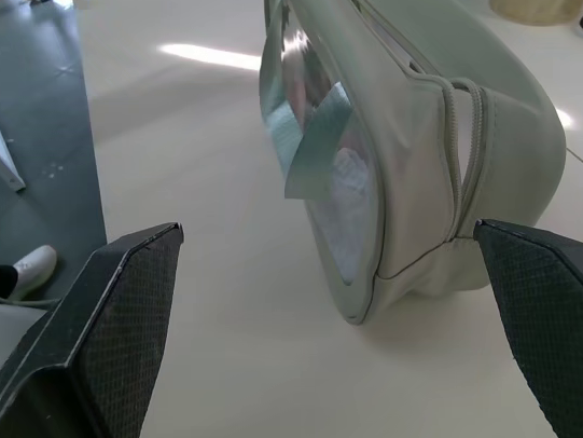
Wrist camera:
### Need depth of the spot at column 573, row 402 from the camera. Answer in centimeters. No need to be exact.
Depth: 7 cm.

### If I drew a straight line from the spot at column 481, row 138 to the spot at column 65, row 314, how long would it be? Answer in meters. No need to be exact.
That's roughly 0.16 m.

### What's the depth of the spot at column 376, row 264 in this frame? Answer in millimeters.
The camera is 192 mm from the spot at column 376, row 264.

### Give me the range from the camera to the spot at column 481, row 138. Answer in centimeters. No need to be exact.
About 17 cm.

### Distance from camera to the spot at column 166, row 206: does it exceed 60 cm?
No.

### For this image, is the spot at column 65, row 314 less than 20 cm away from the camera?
Yes.

